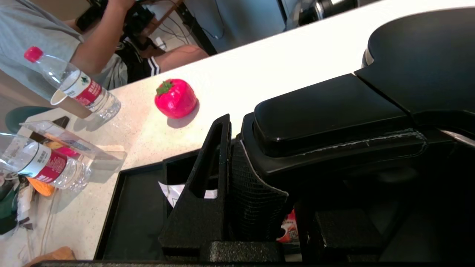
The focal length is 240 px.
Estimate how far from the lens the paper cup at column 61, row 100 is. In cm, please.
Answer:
58.6 cm
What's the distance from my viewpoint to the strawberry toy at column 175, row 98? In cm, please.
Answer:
43.8 cm
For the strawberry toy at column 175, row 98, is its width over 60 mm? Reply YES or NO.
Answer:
YES
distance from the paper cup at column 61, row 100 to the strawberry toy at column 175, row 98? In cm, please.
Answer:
35.2 cm
